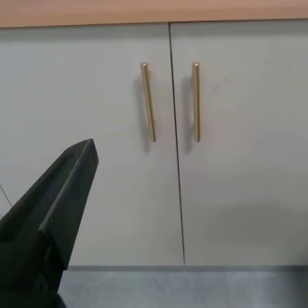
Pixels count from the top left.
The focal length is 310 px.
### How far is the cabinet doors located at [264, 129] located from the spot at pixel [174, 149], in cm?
About 17.6 cm, straight-line.

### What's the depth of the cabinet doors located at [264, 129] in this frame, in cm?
It's 55.4 cm away.

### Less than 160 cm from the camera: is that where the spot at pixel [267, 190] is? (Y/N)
Y

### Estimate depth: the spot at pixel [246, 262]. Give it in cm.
It's roughly 82.8 cm from the lens.

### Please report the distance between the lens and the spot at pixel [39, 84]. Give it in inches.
I'd estimate 21.1 in.

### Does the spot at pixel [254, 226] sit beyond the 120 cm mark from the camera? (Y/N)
N

